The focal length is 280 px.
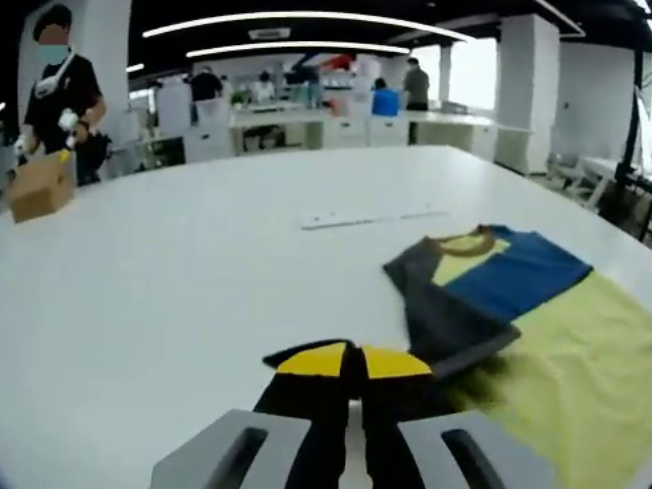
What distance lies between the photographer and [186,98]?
1835 mm

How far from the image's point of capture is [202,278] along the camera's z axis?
36.5cm

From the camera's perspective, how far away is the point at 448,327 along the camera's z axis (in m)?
0.258

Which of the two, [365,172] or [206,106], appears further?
[206,106]

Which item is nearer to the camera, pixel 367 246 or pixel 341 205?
pixel 367 246

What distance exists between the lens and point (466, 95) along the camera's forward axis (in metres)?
4.537

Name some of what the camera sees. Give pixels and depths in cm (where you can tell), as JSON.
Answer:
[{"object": "thin pale strip", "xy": [368, 219], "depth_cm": 50.4}, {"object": "cardboard box", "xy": [40, 185]}, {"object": "T-shirt", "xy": [580, 351]}, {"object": "grey sleeve", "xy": [453, 324], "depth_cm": 26.0}]

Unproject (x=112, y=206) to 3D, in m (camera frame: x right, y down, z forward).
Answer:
(-0.628, -0.096, 0.642)

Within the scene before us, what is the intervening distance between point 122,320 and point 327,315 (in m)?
0.264

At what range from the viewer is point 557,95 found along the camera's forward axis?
108.48 inches

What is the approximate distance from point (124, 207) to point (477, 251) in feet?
2.726

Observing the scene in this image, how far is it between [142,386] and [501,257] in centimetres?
48.5

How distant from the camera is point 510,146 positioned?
3.253 metres

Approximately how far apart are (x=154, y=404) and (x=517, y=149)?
4.375 meters

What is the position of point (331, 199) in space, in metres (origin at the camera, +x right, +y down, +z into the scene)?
(0.011, -0.095, 0.597)

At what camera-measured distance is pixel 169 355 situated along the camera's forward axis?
0.247 m

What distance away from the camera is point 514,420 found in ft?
0.522

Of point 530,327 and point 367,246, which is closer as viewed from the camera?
point 530,327
